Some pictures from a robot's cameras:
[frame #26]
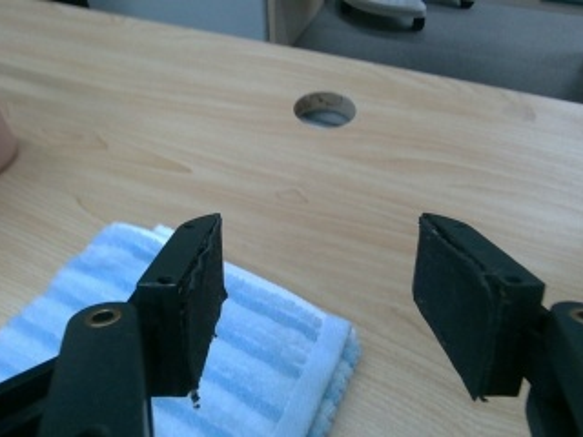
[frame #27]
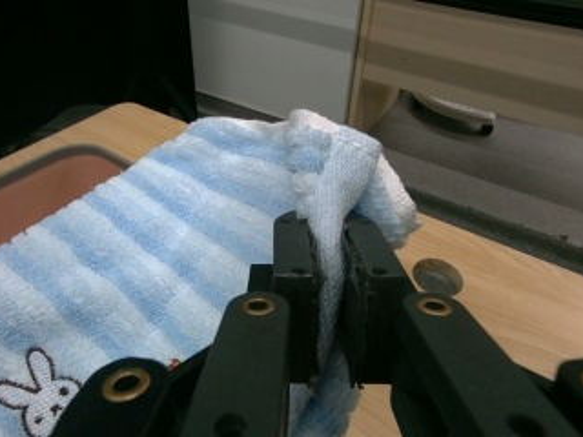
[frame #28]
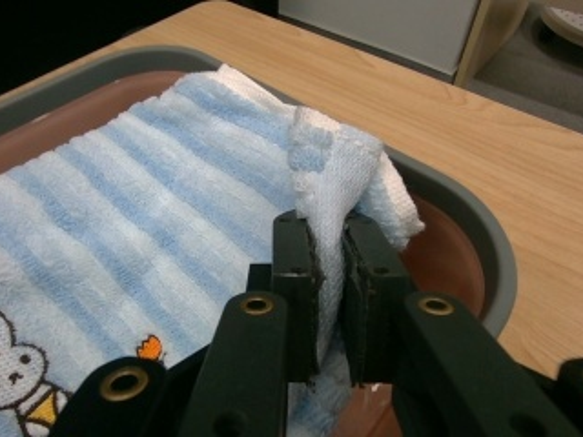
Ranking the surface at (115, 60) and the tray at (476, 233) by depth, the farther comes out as the surface at (115, 60).
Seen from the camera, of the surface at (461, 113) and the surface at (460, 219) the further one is the surface at (461, 113).
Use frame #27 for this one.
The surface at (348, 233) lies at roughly 0.096 m from the camera.
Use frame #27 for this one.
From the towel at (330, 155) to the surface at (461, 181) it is 1.530 m.
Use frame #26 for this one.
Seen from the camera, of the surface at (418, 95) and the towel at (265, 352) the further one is the surface at (418, 95).
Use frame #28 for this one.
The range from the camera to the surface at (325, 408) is 0.088 m.
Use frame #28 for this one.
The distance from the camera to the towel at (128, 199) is 0.138 m.
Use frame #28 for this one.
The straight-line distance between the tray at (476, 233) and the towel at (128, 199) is 0.116 m.
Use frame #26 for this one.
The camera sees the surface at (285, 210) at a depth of 0.249 m.
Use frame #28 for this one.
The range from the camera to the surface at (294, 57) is 0.351 m.
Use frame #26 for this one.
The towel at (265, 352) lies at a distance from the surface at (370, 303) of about 0.064 m.
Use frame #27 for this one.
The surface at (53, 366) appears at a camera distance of 0.110 m.
